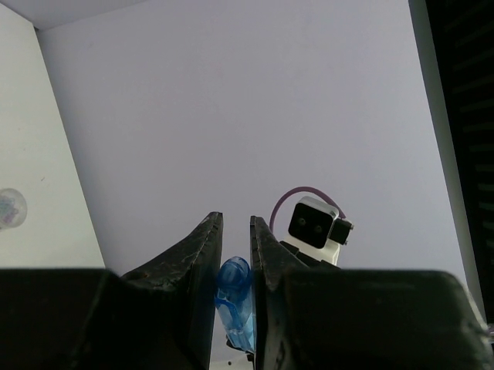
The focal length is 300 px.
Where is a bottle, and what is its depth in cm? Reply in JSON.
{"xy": [12, 202], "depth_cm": 44.2}
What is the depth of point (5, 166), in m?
0.511
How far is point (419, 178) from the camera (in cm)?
75.0
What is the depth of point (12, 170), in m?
0.522
